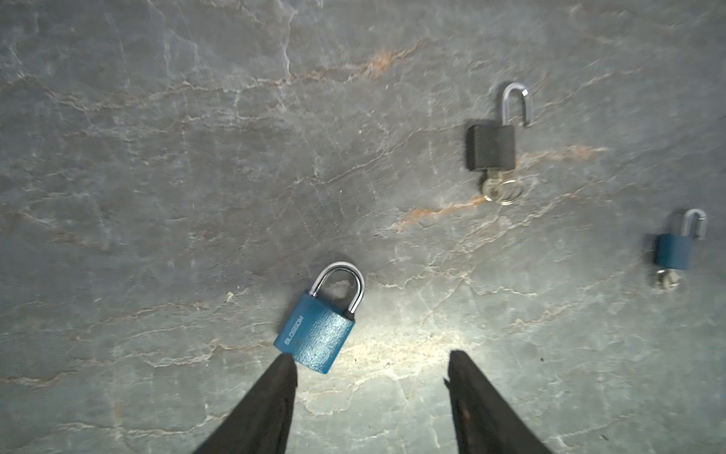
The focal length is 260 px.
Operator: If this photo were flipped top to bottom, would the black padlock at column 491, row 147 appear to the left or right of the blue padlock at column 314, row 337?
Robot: Right.
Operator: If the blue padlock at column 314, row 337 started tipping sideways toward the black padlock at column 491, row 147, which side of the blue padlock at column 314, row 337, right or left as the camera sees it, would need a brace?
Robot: Right.
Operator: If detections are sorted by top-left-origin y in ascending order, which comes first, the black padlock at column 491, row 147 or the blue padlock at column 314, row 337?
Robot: The black padlock.
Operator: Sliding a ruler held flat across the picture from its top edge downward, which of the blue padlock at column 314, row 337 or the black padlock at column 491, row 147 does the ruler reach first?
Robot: The black padlock.
